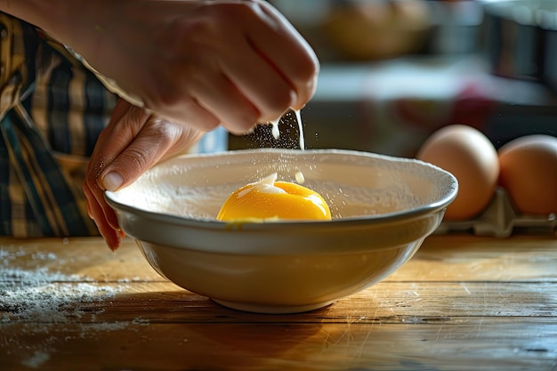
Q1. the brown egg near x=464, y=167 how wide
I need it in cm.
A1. 5.4 cm

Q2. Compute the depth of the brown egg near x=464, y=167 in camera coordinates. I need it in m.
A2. 0.741 m

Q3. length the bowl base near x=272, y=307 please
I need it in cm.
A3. 6.2 cm

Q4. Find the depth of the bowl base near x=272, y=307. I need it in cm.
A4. 53.5 cm

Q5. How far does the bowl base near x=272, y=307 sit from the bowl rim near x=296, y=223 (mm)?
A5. 68 mm

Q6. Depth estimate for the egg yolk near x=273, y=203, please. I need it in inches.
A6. 21.3 in

